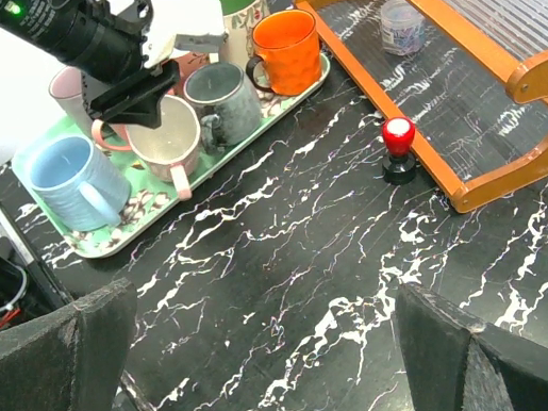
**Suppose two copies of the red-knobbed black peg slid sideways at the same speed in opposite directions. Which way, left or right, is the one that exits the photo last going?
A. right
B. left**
B

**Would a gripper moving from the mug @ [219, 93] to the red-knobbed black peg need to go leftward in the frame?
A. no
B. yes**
A

